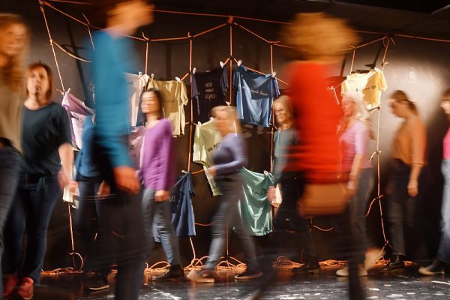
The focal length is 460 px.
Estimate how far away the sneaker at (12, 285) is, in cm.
288.5
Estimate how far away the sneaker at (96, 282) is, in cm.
318.4
